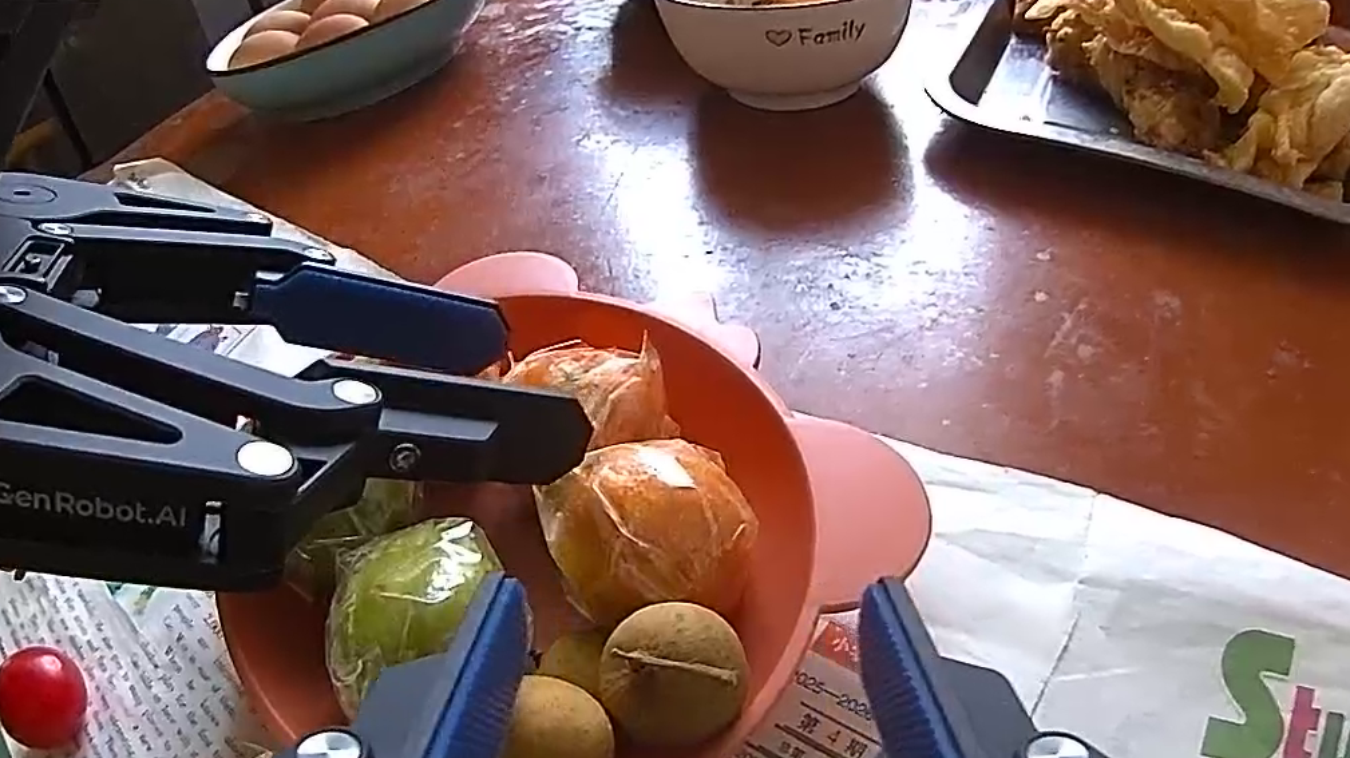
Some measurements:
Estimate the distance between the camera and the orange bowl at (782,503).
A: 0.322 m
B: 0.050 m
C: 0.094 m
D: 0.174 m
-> D
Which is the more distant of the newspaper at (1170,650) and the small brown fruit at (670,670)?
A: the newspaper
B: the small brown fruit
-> A
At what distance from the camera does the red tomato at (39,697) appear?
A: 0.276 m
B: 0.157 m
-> B
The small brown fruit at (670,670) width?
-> 0.025 m
